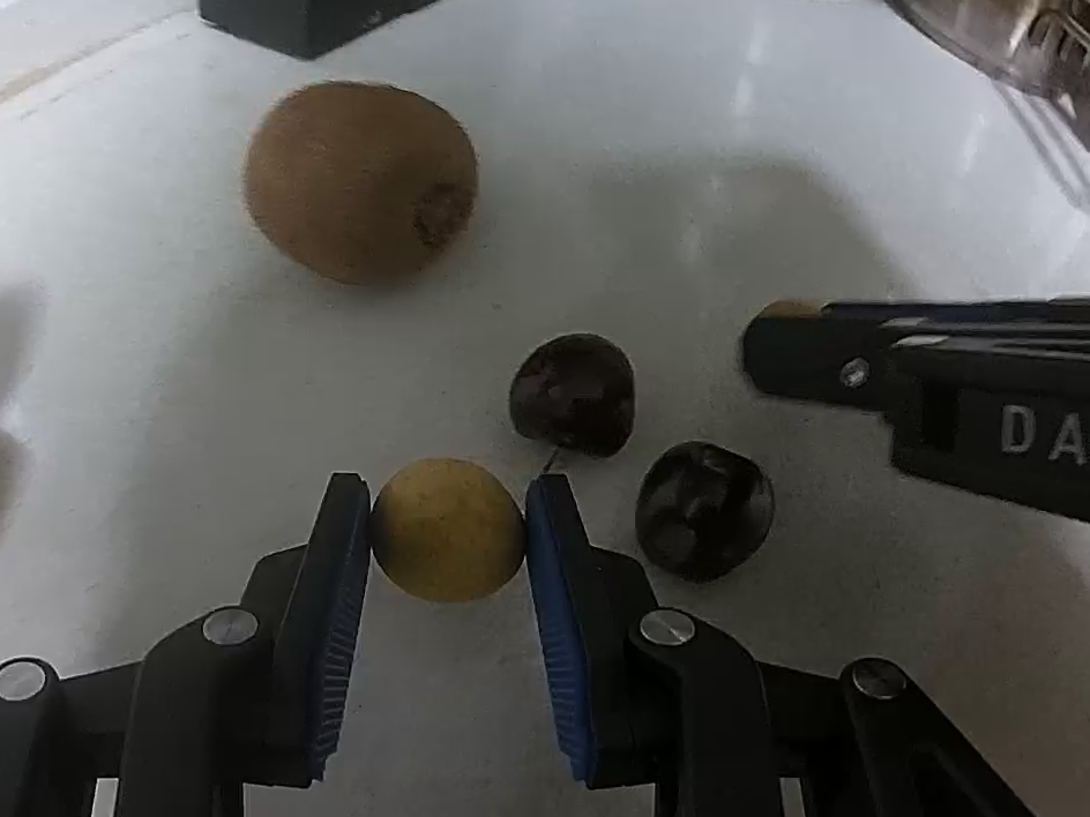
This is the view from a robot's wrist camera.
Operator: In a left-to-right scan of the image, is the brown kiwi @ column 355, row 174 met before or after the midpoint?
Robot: Before
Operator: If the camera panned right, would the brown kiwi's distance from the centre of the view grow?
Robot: Yes
